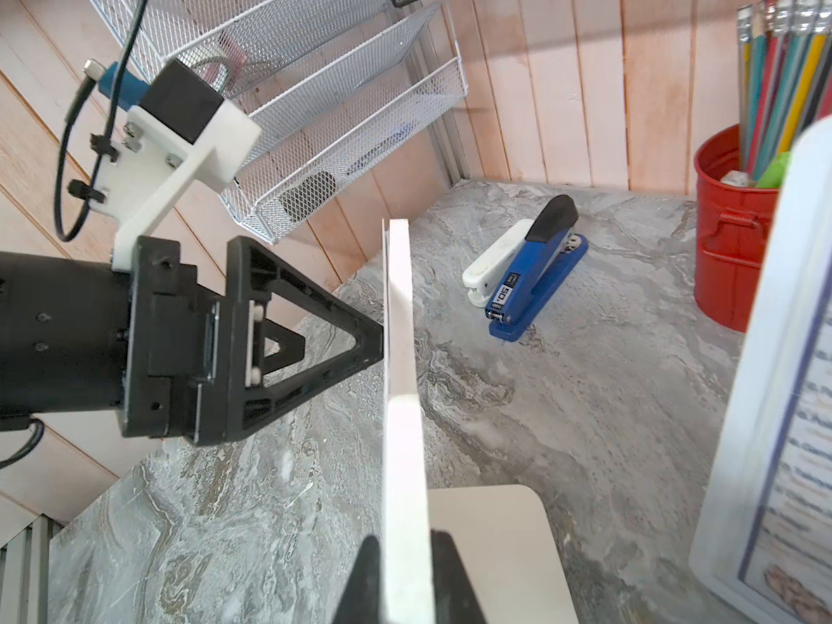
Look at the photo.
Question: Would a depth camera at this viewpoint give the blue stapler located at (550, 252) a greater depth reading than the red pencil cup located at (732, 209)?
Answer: Yes

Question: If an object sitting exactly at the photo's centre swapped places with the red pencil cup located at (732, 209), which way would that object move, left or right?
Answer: Right

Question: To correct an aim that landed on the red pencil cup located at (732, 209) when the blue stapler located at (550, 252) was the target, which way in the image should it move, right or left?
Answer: Left

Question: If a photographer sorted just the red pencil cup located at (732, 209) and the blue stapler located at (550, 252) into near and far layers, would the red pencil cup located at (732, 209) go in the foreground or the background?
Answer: The foreground

